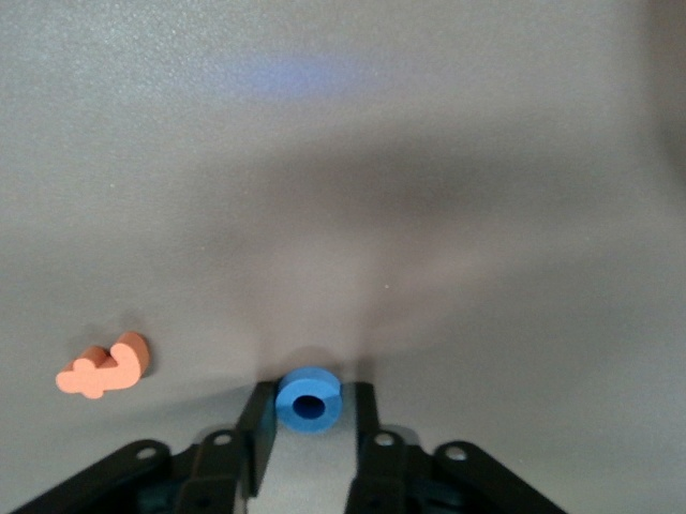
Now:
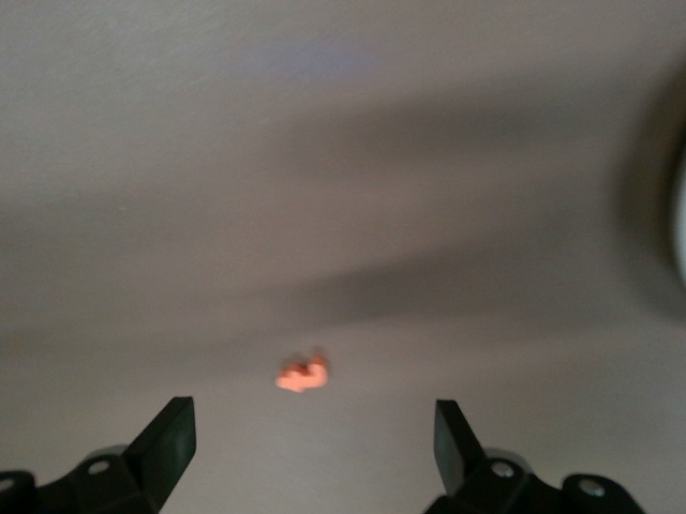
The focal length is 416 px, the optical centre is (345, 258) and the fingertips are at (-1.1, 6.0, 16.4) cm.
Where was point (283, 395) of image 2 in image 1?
[67, 405]
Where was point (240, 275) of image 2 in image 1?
out of view
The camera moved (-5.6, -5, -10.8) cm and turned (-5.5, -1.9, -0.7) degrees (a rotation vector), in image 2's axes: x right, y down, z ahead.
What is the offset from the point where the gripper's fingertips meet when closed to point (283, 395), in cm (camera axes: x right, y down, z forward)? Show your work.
Same point in image 1: (67, 405)
Lens distortion: small
Without the rotation = (67, 405) rotated by (5.5, 1.9, 0.7) degrees = (92, 356)
Disparity in x = 92 - 283 = -191 px
Pixels from centre = 92 - 345 = -253 px
Depth = (focal length * move right - pixels from centre * move ahead) / disparity = (416 * (-5.6) - (-253) * (-10.8)) / (-191) = (-2329.6 - 2732.4) / (-191) = -5062 / (-191) = 26.5 cm
Right of the camera = (x - centre x) * depth / focal length = (283 - 345) * 26.5 / 416 = -3.9 cm
Down from the camera = (y - centre y) * depth / focal length = (395 - 258) * 26.5 / 416 = 8.7 cm
Offset = (right, down, depth) - fingertips = (-3.9, 8.7, 26.5) - (-1.1, 6.0, 16.4) = (-2.8, 2.7, 10.1) cm
Between the fingers? no
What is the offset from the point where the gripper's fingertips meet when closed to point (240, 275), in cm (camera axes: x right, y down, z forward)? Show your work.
Same point in image 1: out of view, so can't triangulate
Depth by eye: about 23.6 cm
Right of the camera = (x - centre x) * depth / focal length = (240 - 345) * 23.6 / 416 = -6.0 cm
Down from the camera = (y - centre y) * depth / focal length = (275 - 258) * 23.6 / 416 = 1.0 cm
Offset = (right, down, depth) - fingertips = (-6.0, 1.0, 23.6) - (-1.1, 6.0, 16.4) = (-4.9, -5.0, 7.2) cm
Between the fingers? no
